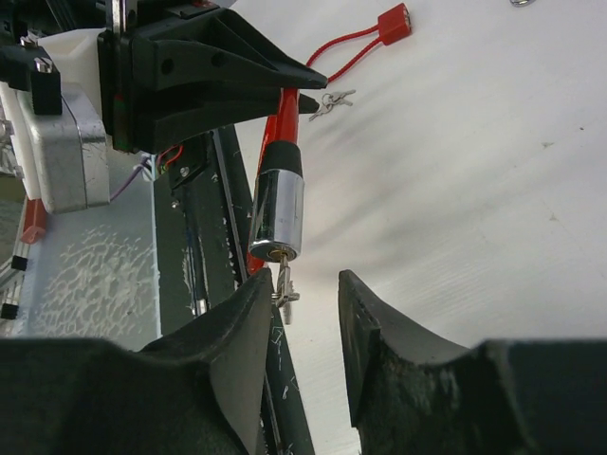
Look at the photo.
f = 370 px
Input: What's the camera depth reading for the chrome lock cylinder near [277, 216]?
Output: 166 mm
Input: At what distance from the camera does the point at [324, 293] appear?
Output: 339 mm
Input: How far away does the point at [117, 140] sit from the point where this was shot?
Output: 194 mm
